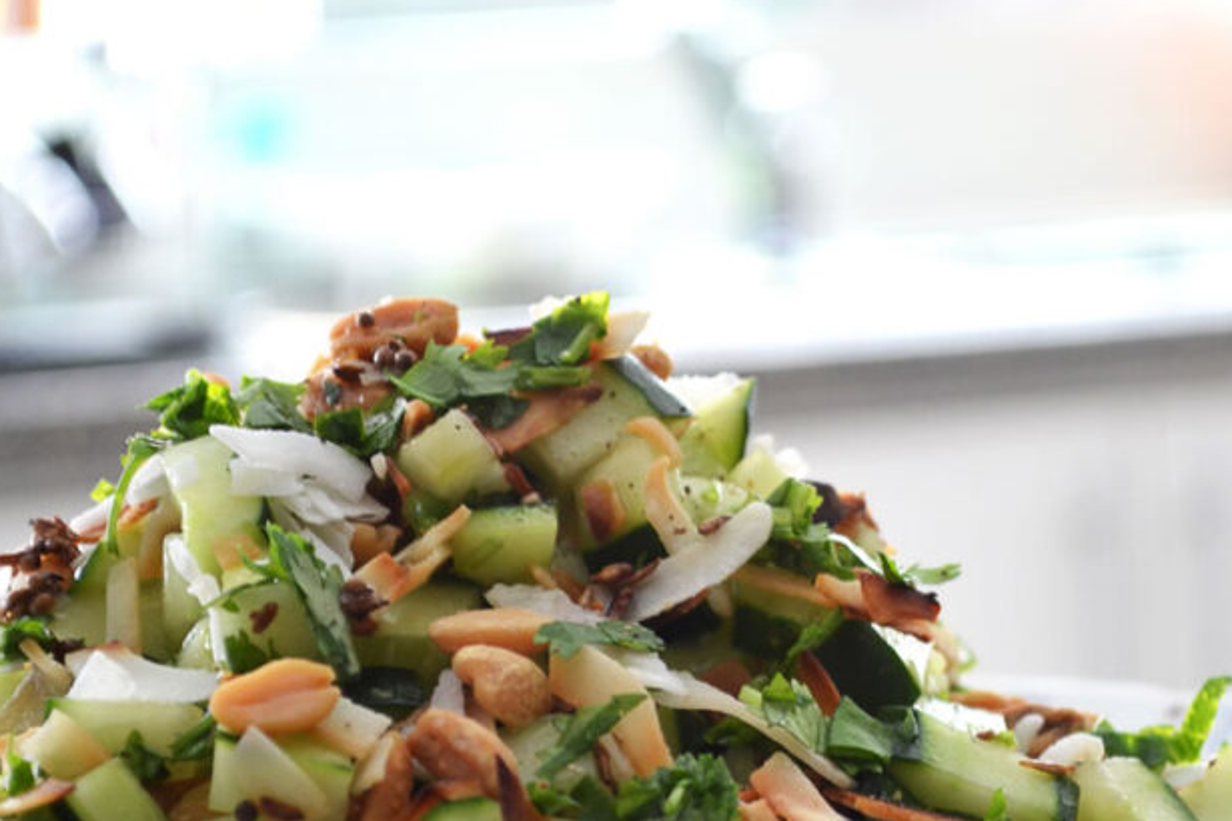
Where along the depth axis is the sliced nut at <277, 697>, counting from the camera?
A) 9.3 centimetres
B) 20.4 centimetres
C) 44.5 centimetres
C
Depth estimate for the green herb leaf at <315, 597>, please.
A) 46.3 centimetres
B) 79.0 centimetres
A
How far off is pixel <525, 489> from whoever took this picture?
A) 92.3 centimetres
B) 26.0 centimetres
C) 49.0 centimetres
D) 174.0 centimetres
C
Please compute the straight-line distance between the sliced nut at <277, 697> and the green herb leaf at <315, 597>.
2.1 centimetres.
